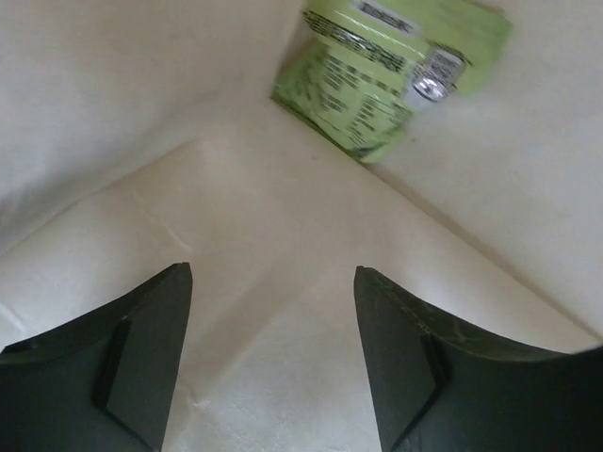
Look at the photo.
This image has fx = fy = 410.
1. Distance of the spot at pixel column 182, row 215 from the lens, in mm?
Its depth is about 257 millimeters.
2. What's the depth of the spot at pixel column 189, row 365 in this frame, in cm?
25.1 centimeters, roughly.
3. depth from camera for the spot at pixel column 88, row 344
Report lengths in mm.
The camera is 74 millimeters from the spot at pixel column 88, row 344.
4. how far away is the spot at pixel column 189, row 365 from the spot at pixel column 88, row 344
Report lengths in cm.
They're about 19.0 centimeters apart.
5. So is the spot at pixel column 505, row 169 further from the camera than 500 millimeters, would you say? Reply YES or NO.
NO
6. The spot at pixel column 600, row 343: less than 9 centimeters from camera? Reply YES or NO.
NO
